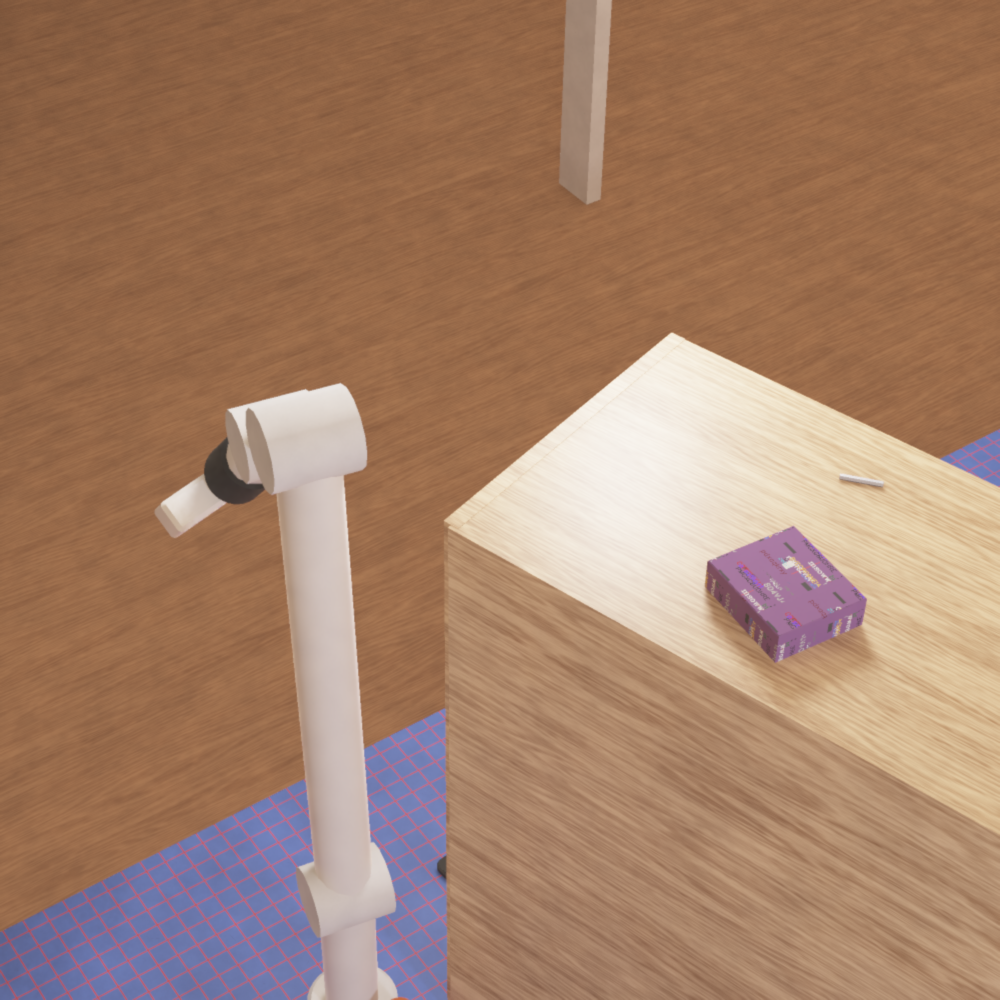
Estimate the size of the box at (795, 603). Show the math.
Physical size ≈ 9.0 cm
Opposite edges: (742, 546), (827, 638)
Apparent size = √((827 − 742)² + (638 − 546)²) = 125 px
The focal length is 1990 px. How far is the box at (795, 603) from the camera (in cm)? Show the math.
Distance from the camera = focal length × physical size / apparent size = 1990 × 9.0 / 125 = 143.3 cm
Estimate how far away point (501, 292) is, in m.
3.914
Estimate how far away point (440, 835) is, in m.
2.044
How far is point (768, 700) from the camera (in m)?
1.337
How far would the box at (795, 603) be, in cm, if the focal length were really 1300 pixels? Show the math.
Distance from the camera = focal length × physical size / apparent size = 1300 × 9.0 / 125 = 93.6 cm
